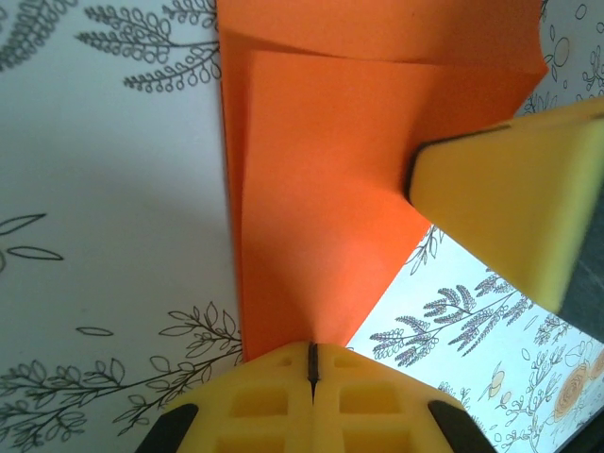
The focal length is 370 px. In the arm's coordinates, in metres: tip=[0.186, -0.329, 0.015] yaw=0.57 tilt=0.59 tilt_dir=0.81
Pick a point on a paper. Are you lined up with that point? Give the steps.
Paper: pixel (321, 189)
Spot straight below the gripper: (307, 357)
Offset right in the image ~ 0.003 m
Offset up in the image ~ 0.044 m
Image right, in the arm's axes = (cos(yaw), sin(yaw)) = (cos(0.57), sin(0.57)) = (0.842, 0.540)
Image up, in the arm's axes = (-sin(yaw), cos(yaw)) = (-0.540, 0.842)
Move = offset right * image right + offset up * image up = 0.003 * (0.842, 0.540) + 0.044 * (-0.540, 0.842) = (-0.021, 0.039) m
Goal = tip + move = (0.186, -0.329) + (-0.021, 0.039) = (0.165, -0.290) m
Distance to move = sqrt((-0.021)**2 + 0.039**2) = 0.044 m
Lined up (within 0.02 m)? 0.044 >= 0.02, so no
